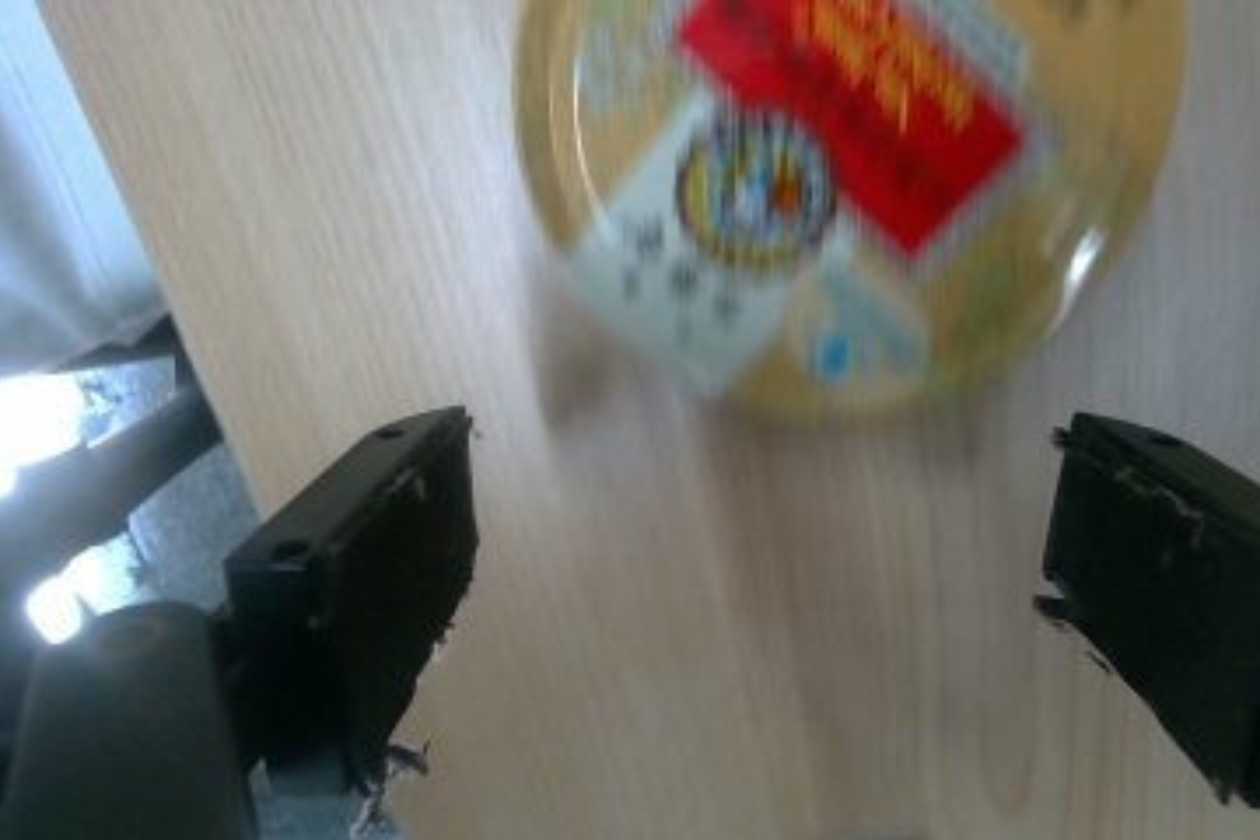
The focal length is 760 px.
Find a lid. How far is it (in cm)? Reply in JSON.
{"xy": [841, 176], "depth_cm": 8.2}
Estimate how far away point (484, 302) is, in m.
0.119
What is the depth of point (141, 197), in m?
0.118
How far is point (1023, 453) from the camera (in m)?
0.118
